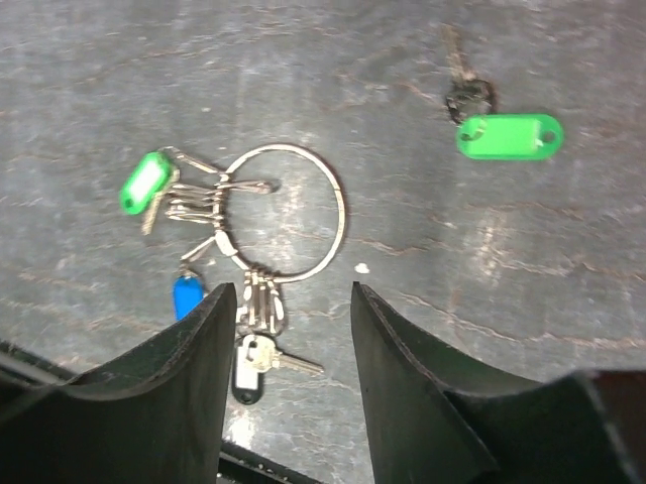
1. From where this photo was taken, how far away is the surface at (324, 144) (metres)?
about 0.25 m
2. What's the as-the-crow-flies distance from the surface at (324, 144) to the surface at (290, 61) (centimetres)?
about 5 cm
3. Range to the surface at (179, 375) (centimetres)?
about 8 cm
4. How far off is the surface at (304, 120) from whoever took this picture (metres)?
about 0.25 m
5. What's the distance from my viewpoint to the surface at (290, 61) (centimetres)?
about 25 cm
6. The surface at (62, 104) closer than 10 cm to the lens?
no
